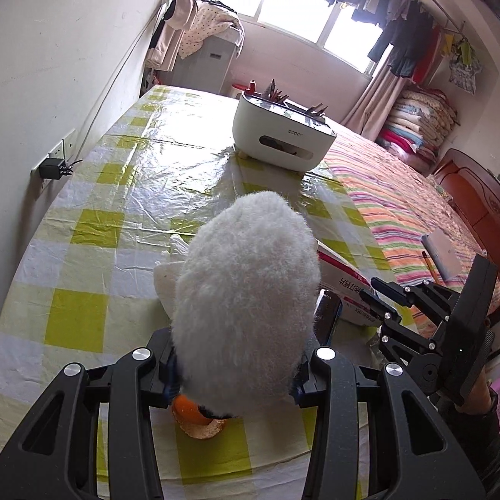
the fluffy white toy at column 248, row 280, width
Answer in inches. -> 2.1 in
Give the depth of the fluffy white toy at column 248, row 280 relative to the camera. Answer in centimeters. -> 7.5 cm
